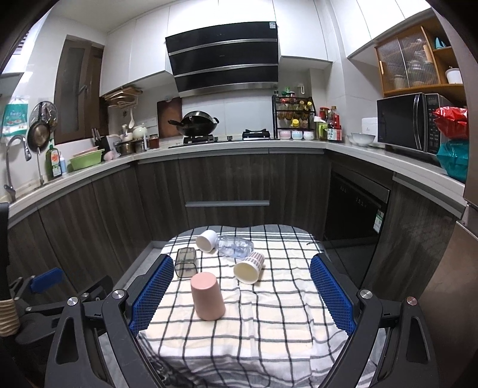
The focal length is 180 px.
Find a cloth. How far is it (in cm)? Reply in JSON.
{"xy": [277, 336], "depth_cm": 32.2}
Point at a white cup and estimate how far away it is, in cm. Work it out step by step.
Pixel: (248, 270)
Opposite edges: (242, 282), (253, 251)
Apparent size = √((253 - 242)² + (282 - 251)²) = 33 px
Actual size ≈ 9.7 cm
Depth = focal length · actual size / apparent size = 180 · 9.7 / 33 = 52.9 cm
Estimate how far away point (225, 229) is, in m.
0.804
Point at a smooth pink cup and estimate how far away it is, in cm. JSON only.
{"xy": [209, 306], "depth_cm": 35.9}
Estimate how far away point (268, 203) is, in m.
1.238
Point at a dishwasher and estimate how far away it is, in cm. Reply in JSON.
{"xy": [357, 200], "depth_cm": 74.7}
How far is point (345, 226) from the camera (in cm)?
89.3
